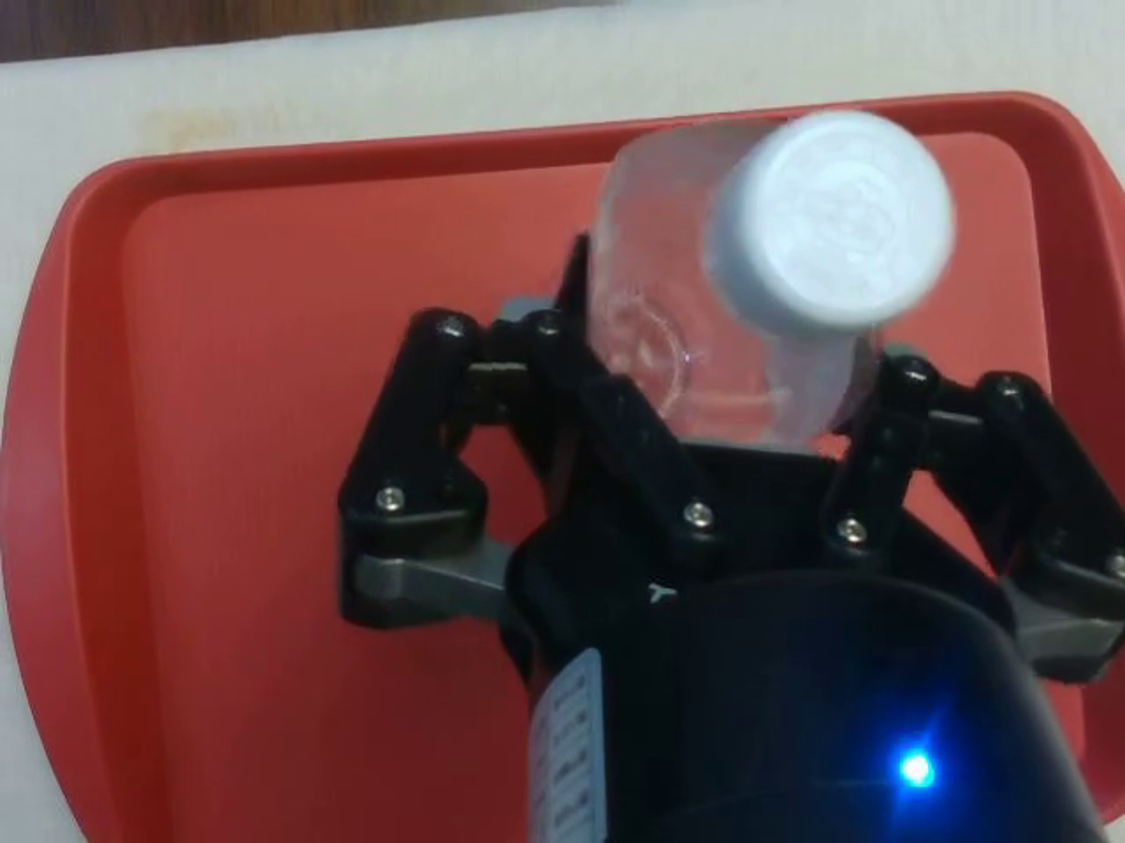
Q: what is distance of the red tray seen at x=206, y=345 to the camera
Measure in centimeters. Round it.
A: The camera is 37 cm from the red tray seen at x=206, y=345.
